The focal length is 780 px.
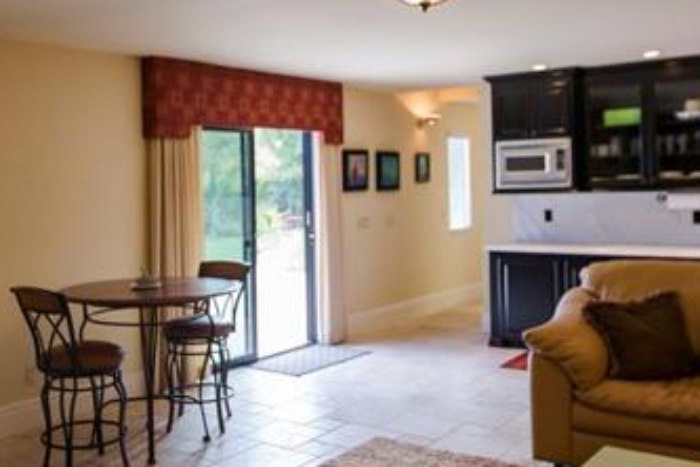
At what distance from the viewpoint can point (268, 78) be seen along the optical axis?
250 inches

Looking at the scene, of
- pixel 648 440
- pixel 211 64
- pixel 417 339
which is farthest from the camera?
pixel 417 339

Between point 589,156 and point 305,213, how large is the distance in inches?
97.9

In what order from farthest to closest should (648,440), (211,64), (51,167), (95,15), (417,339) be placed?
(417,339) > (211,64) > (51,167) > (95,15) > (648,440)

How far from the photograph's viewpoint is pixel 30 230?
482cm

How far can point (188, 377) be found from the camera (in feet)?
18.3

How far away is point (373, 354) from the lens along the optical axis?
658 centimetres

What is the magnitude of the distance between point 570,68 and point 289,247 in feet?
9.21

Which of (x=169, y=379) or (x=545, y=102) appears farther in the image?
(x=545, y=102)

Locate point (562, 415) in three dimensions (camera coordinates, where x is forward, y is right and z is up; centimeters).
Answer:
(359, 99, -85)

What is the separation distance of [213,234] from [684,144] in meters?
3.72

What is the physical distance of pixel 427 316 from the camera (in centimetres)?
839

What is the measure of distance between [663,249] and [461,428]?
8.74 feet

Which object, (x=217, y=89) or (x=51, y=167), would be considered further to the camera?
(x=217, y=89)

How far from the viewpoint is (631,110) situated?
623cm

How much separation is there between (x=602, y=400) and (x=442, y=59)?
3.26 metres

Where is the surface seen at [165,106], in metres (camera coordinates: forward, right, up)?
(5.49, -1.29, 0.88)

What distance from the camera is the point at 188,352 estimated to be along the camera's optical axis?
5319 millimetres

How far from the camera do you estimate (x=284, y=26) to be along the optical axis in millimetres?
4620

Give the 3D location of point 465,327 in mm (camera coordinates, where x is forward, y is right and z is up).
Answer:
(7666, 1144, -928)

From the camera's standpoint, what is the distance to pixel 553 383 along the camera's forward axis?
11.8 feet

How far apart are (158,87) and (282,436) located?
257 cm
